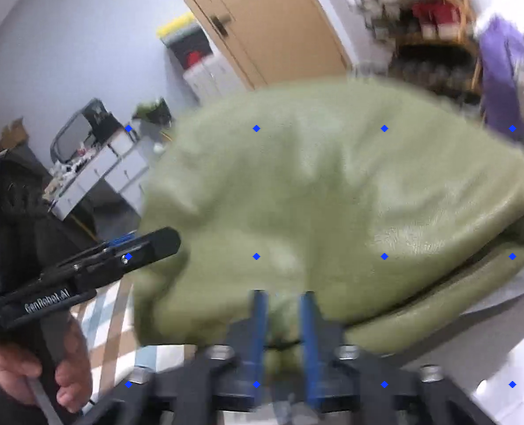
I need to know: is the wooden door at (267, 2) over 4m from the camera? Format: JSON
{"result": false}
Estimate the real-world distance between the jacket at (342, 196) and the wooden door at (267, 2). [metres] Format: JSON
{"result_m": 2.17}
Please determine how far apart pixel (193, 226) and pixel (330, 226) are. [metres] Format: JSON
{"result_m": 0.10}
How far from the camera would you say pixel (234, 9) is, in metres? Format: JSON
{"result_m": 1.62}
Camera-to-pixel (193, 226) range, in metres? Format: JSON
{"result_m": 0.19}
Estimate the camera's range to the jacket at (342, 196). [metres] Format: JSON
{"result_m": 0.15}
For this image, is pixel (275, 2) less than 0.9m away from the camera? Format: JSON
{"result": false}
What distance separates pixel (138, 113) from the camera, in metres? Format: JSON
{"result_m": 1.71}
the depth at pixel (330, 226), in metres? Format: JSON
{"result_m": 0.15}
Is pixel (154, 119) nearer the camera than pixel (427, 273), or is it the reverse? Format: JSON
{"result": "pixel (427, 273)"}
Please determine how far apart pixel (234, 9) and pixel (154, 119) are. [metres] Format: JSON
{"result_m": 1.02}
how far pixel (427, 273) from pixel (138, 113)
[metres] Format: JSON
{"result_m": 2.00}
